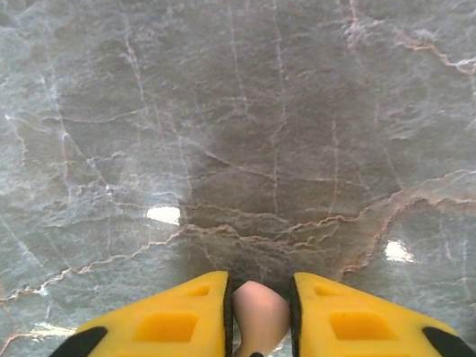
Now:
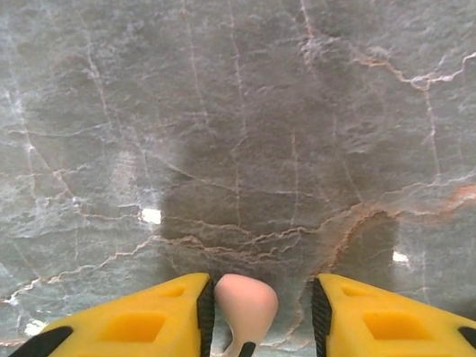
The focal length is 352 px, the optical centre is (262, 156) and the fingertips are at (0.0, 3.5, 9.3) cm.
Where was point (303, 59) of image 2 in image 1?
[346, 43]
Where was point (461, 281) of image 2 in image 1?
out of view
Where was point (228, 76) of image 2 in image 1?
[268, 60]
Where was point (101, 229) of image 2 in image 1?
[134, 217]
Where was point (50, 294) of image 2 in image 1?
[80, 285]
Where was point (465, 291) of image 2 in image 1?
out of view
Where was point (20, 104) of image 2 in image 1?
[55, 90]
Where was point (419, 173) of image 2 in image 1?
[463, 160]
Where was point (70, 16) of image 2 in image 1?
out of view
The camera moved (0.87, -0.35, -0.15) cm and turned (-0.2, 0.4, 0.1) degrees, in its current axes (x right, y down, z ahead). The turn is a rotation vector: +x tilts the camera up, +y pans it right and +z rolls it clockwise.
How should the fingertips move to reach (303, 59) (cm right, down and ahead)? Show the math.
Same point in image 1: (346, 43)
Lens distortion: small
Without the rotation = (346, 43) rotated by (0.2, -0.4, -0.1) degrees = (343, 42)
Parallax in x = 343 - 303 = 40 px
Pixels from centre = 343 - 262 = 81 px
Depth = (focal length * move right - pixels from centre * move ahead) / parallax = (352 * 0.87 - 81 * (-0.15)) / 40 = (306.24 - (-12.15)) / 40 = 318.39 / 40 = 8.0 cm
Right of the camera = (x - centre x) * depth / focal length = (303 - 262) * 8.0 / 352 = 0.9 cm
Down from the camera = (y - centre y) * depth / focal length = (59 - 156) * 8.0 / 352 = -2.2 cm
Offset = (right, down, depth) - fingertips = (0.9, -2.2, 8.0) - (0.0, 3.5, 9.3) = (0.9, -5.7, -1.3) cm
Between the fingers? no
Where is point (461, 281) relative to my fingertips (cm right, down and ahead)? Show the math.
Same point in image 1: out of view, so can't triangulate
Depth by eye ~ 8.9 cm
Right of the camera = (x - centre x) * depth / focal length = (461 - 262) * 8.9 / 352 = 5.0 cm
Down from the camera = (y - centre y) * depth / focal length = (281 - 156) * 8.9 / 352 = 3.2 cm
Offset = (right, down, depth) - fingertips = (5.0, 3.2, 8.9) - (0.0, 3.5, 9.3) = (5.0, -0.3, -0.4) cm
Between the fingers? no
